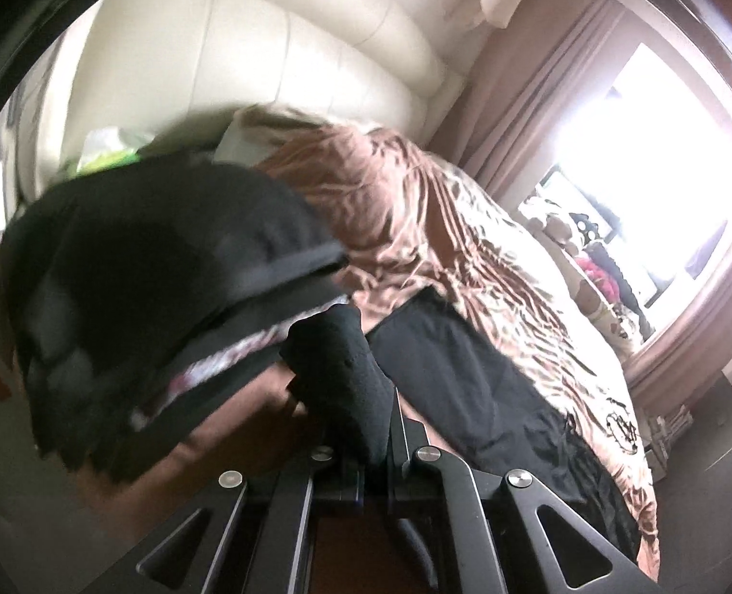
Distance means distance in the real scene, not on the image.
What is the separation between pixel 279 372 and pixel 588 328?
54.33 inches

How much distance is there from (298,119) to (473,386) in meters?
0.550

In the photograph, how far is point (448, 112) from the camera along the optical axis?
4.193ft

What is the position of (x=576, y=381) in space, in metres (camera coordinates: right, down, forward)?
(0.581, 0.223, 0.632)

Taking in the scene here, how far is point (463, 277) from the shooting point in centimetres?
68.6

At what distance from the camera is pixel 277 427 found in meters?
0.235

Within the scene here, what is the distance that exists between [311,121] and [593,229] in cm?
213.4

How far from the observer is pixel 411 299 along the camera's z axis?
50.3cm

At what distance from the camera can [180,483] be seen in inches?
5.96

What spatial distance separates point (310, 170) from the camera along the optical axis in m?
0.419

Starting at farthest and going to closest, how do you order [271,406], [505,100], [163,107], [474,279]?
[505,100] > [474,279] > [163,107] > [271,406]

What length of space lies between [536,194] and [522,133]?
595mm

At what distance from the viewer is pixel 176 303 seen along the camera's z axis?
0.124 m

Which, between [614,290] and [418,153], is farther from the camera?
[614,290]

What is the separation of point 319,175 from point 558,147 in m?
1.386

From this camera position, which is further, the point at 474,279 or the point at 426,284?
the point at 474,279

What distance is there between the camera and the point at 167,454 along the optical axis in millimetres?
161

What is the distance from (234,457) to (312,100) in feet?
2.663

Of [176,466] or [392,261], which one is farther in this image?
[392,261]

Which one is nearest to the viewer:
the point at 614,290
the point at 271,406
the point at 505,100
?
the point at 271,406

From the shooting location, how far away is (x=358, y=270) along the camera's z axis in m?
0.474

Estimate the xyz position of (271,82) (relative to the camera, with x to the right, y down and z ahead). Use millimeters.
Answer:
(-216, -494, 514)

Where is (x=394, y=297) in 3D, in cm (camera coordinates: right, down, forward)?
(4.8, 0.1, 48.5)
